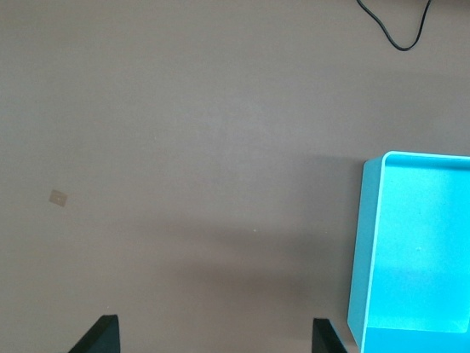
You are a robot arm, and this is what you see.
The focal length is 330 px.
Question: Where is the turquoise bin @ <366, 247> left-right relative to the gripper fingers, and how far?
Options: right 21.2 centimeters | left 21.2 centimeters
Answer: right 21.2 centimeters

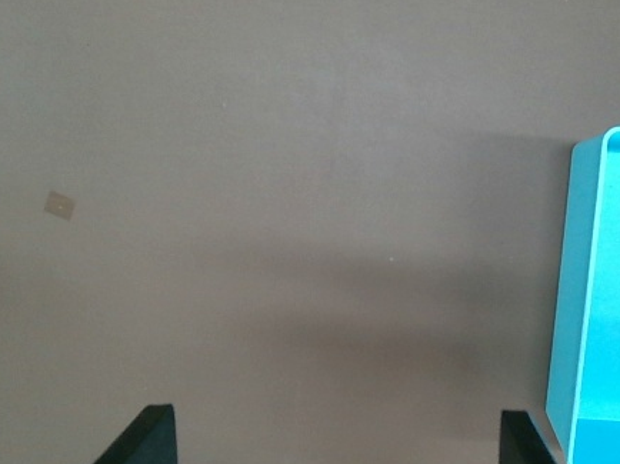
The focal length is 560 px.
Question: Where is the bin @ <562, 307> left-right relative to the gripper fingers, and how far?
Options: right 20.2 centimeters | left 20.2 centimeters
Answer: right 20.2 centimeters

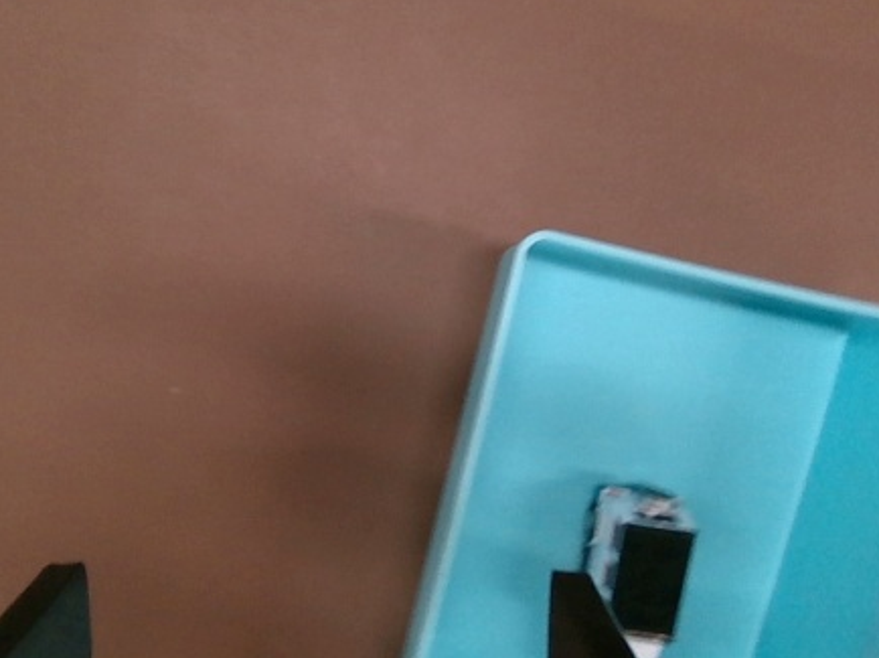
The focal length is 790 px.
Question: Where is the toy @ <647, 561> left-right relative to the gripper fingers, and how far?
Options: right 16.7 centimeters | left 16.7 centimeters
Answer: right 16.7 centimeters

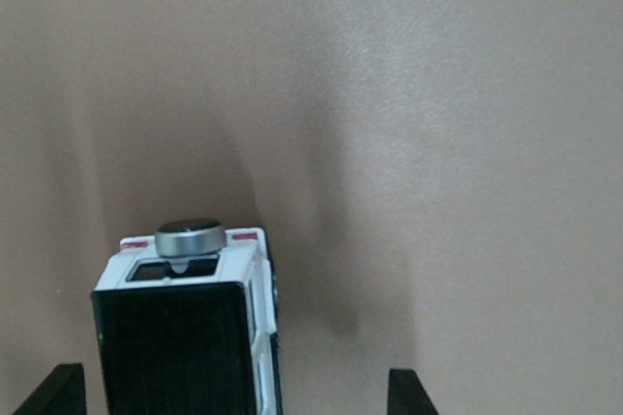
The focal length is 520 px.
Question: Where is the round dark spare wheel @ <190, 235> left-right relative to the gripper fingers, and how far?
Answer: left 1.4 centimeters

